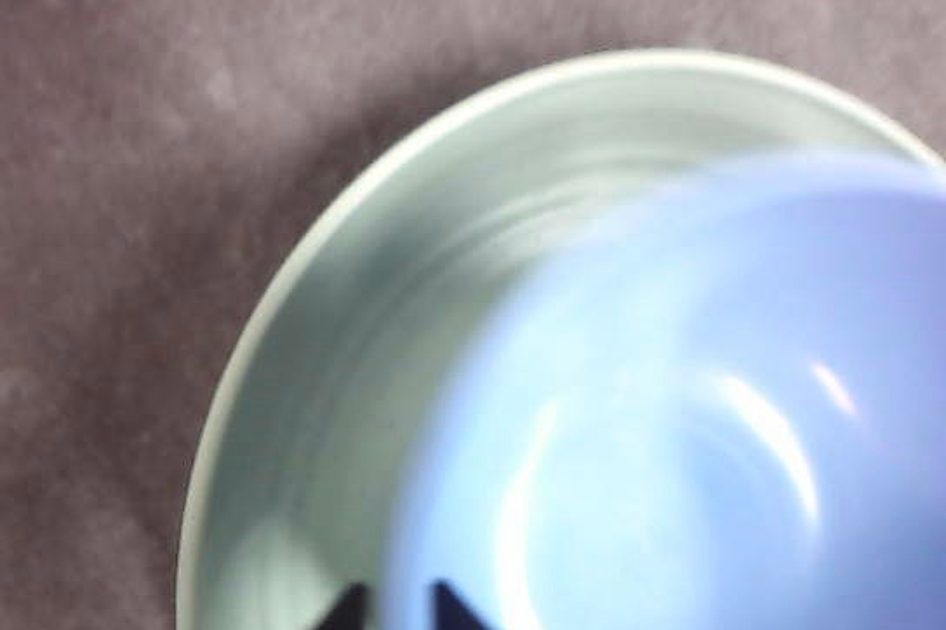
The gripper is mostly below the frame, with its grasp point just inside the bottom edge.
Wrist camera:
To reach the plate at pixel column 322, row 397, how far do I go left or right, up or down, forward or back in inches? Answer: left 0.6 inches, up 0.8 inches, forward 1.5 inches
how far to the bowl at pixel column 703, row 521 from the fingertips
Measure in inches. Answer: 2.6 inches
